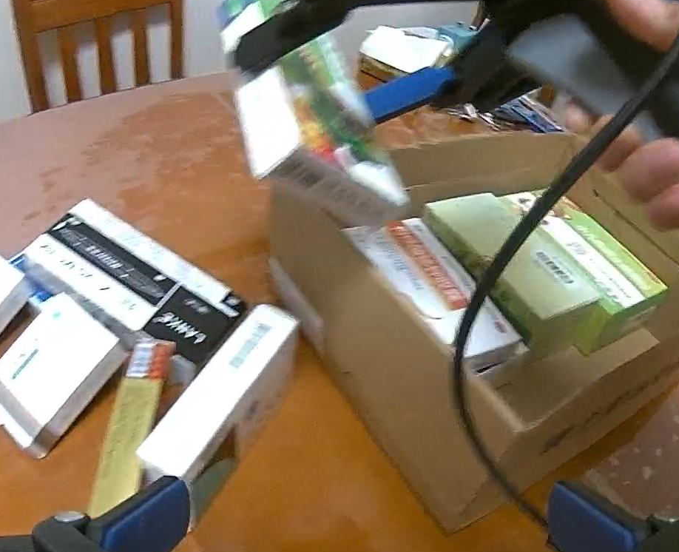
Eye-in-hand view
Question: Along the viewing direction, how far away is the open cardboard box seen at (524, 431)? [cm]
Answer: 20.0 cm

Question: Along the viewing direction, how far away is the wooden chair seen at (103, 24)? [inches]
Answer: 40.1 in

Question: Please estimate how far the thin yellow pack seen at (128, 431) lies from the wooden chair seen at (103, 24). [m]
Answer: 1.063 m

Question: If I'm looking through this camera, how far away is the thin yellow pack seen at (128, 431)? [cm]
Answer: 25.4 cm

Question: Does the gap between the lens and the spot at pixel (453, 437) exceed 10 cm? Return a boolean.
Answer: True

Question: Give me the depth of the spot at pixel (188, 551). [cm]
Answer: 24.7 cm

